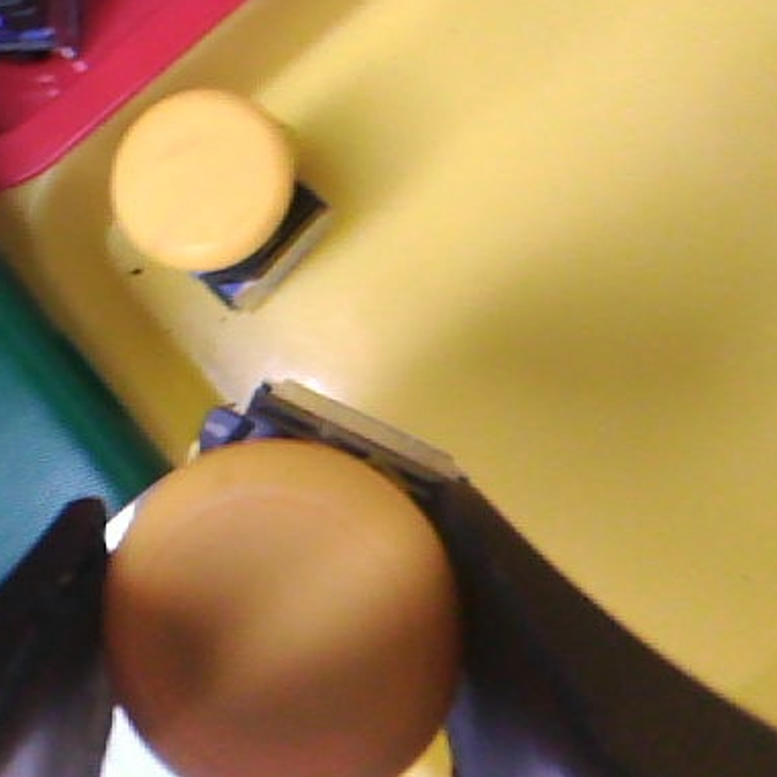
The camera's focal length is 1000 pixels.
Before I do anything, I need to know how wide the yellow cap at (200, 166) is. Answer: 3.8 centimeters or so.
